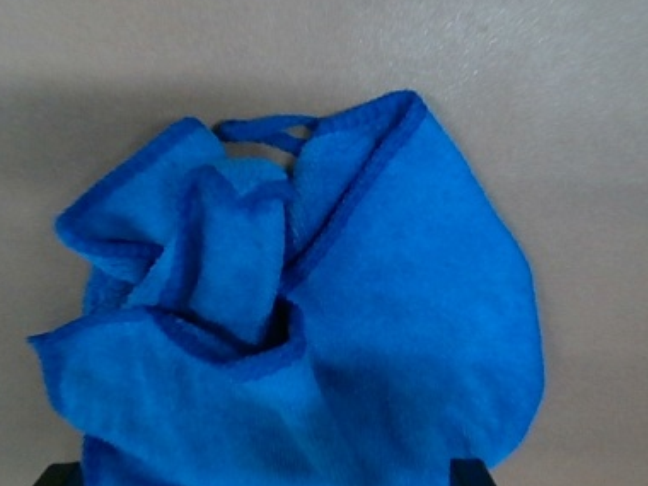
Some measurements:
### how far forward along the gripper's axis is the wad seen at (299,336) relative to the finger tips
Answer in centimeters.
1.1cm

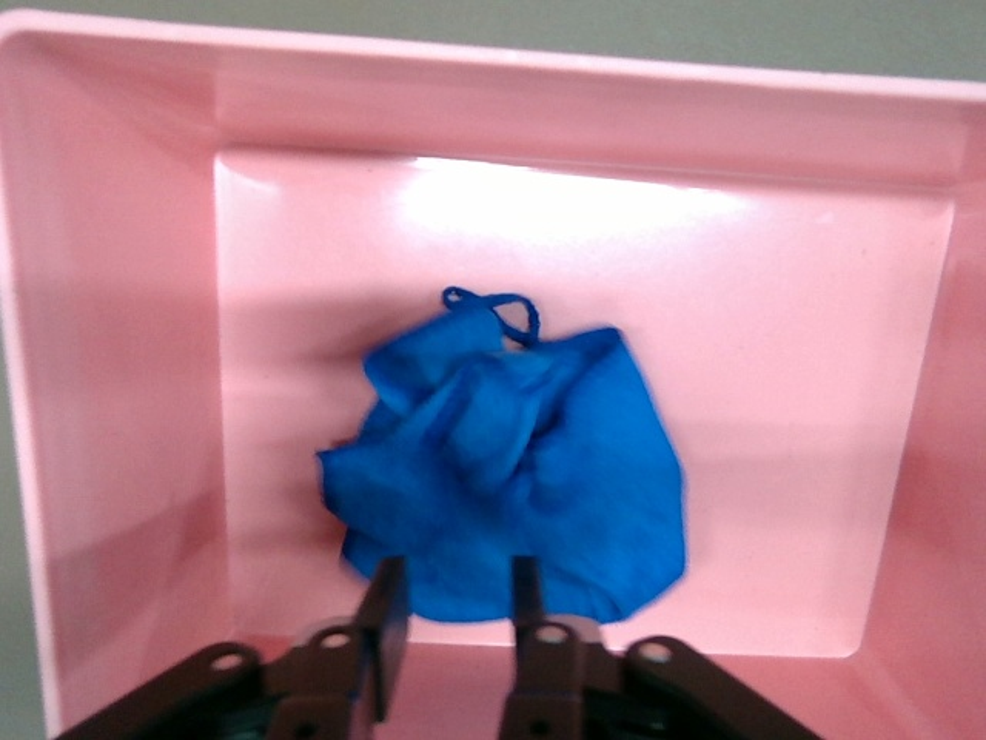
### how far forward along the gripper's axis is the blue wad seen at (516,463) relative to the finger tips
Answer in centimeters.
7.6cm

